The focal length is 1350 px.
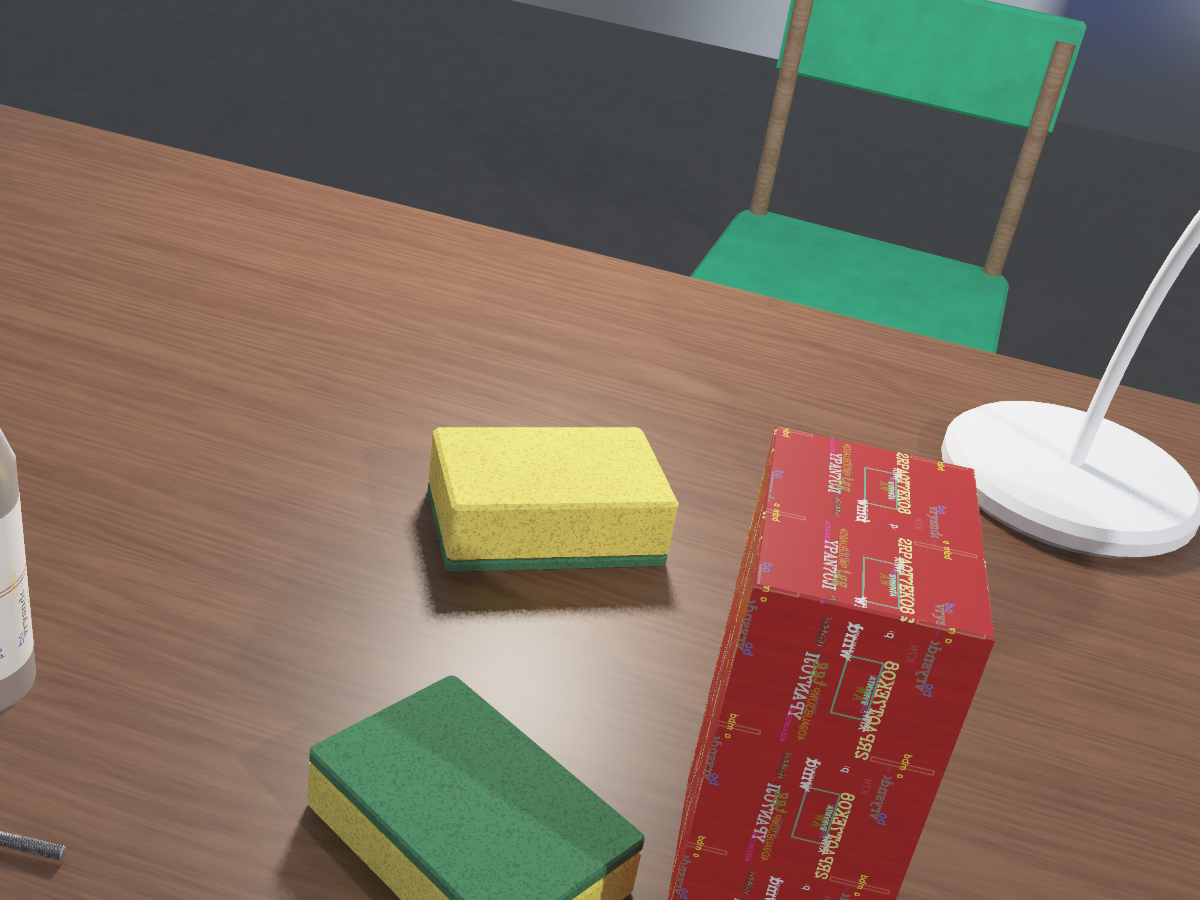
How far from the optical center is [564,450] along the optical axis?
66.8cm

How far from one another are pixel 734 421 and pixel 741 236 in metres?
1.340

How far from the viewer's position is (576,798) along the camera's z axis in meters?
0.485

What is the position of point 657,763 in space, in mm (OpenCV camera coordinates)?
(23, 127, 546)

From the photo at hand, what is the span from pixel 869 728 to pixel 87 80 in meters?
3.675

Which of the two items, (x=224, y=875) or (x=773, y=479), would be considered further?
(x=224, y=875)

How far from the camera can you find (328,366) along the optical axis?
781 millimetres

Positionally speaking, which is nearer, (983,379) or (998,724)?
(998,724)

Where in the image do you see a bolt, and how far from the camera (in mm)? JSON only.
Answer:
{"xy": [32, 845], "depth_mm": 462}

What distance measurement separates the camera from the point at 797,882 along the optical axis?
0.433m

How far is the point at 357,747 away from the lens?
49.0 centimetres

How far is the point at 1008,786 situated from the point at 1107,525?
8.30 inches

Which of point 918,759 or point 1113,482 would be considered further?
point 1113,482

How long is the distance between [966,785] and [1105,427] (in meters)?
0.336

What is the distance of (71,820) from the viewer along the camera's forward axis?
0.480 meters

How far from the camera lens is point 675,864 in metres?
0.485

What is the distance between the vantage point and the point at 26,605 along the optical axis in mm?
514

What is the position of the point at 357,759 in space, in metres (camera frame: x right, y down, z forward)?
(-0.087, 0.111, 0.485)
